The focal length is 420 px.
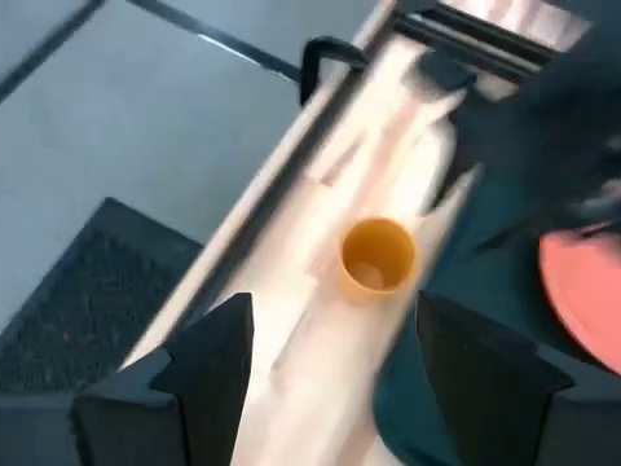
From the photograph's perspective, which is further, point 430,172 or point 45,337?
point 45,337

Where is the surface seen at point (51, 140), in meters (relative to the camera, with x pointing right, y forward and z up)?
(-0.937, 1.470, 0.334)

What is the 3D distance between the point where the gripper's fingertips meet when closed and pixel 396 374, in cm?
37.6

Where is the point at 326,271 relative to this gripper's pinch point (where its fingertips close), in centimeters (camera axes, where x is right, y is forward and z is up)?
(1.3, 39.2, -2.5)

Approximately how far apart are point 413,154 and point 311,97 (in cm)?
19.9

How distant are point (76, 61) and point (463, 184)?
1675mm

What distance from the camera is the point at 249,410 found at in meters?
0.435

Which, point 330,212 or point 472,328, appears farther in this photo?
point 330,212

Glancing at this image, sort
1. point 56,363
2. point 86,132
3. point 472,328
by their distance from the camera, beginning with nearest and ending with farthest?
point 472,328 < point 56,363 < point 86,132

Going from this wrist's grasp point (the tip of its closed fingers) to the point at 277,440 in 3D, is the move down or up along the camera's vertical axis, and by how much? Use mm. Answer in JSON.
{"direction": "down", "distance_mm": 193}

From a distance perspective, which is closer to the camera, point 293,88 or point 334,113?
point 334,113

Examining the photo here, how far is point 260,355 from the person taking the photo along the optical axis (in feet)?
1.503

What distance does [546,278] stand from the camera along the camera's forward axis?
484 millimetres

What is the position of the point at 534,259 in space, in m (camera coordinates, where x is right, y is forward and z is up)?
(0.275, 0.521, -0.033)

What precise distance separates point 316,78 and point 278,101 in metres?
1.011

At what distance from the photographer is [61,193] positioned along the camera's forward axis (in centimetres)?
138.5

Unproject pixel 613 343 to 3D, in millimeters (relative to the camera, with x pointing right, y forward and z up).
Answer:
(346, 485, -126)

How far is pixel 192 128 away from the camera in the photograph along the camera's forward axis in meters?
1.528

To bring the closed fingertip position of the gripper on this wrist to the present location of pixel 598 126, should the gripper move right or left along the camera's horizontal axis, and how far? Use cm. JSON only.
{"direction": "right", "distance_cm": 14.6}

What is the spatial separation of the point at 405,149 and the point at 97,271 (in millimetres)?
559

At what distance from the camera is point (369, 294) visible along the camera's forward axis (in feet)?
1.462

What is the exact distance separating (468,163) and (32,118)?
1.711 metres

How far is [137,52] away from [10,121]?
542 millimetres

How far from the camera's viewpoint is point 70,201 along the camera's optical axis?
1376 millimetres

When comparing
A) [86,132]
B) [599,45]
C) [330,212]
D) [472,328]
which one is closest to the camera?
[472,328]

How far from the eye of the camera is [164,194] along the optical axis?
141.0 cm

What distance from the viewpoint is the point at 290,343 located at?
1.527 feet
